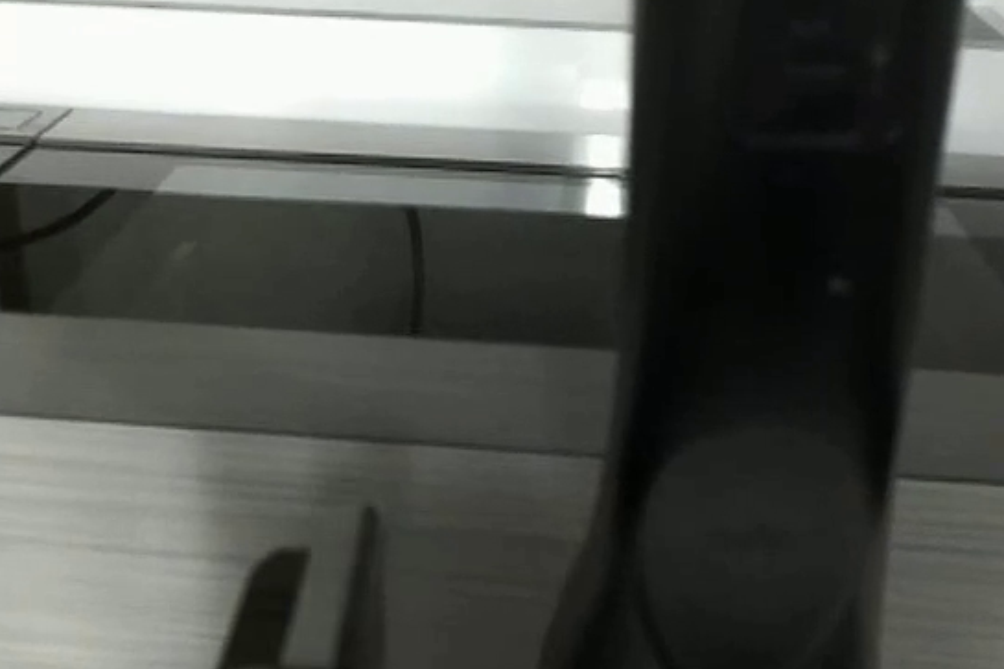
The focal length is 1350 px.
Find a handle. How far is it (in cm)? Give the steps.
Pixel: (783, 295)
Edges: (627, 244), (922, 275)
Apparent size = √((922 − 627)² + (275 − 244)²) = 297 px
Physical size ≈ 2.3 cm
Depth = focal length × physical size ÷ apparent size = 1350 × 2.3 ÷ 297 = 10.5 cm
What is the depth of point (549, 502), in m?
0.208
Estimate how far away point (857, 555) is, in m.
0.126
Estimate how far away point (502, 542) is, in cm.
21.2
